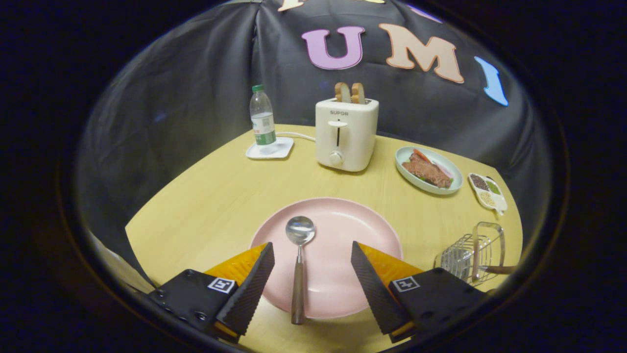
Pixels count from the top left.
> Can you tell how far the white toaster at column 346, row 133 is from the camera?
[1] 14.4 centimetres
[2] 62.2 centimetres
[3] 30.0 centimetres
[4] 7.0 centimetres
3
> Which is closer: the pink plate at column 343, row 220, the spoon at column 298, row 264?
[1] the spoon
[2] the pink plate
1
> For this image, determine the depth of pixel column 399, row 204.
[1] 16.0 centimetres
[2] 28.1 centimetres
[3] 49.4 centimetres
2
> Give me the depth of pixel column 382, row 231.
[1] 21.5 centimetres
[2] 44.7 centimetres
1
> What's the camera's distance to pixel column 358, row 152?
[1] 50.5 centimetres
[2] 32.2 centimetres
2
> What's the spatial distance between the pink plate at column 343, row 220 and the white toaster at column 346, row 133?
[1] 18.9 centimetres
[2] 36.6 centimetres
1
> What is the Euclidean distance between the spoon at column 298, row 264 and pixel column 358, row 152?
[1] 15.7 centimetres
[2] 9.3 centimetres
[3] 5.5 centimetres
[4] 26.4 centimetres
4
